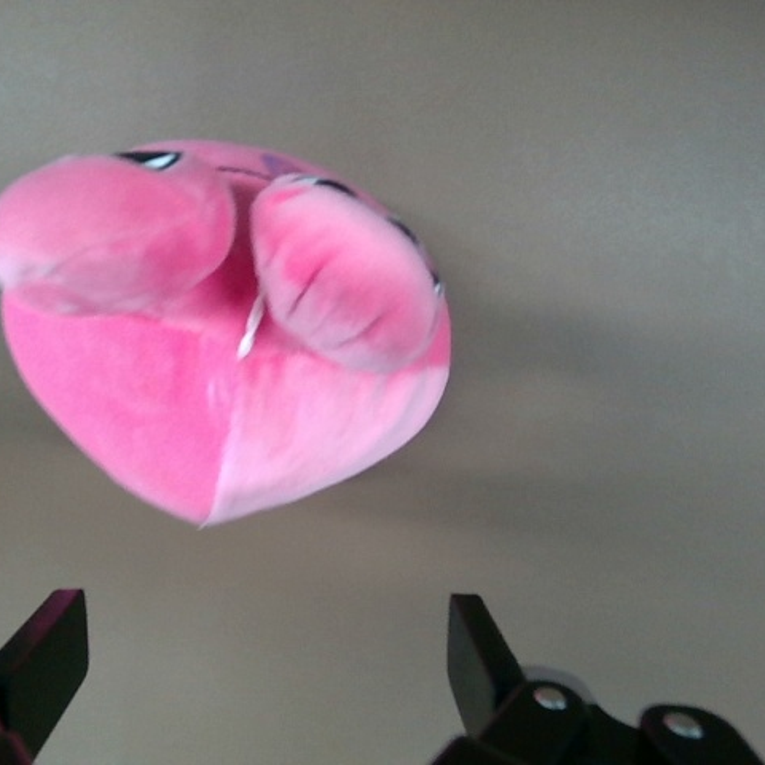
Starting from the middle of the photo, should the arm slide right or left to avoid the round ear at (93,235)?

Right

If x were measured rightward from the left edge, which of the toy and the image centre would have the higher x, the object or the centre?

The centre

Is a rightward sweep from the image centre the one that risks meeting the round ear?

No

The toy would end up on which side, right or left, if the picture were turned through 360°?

Left

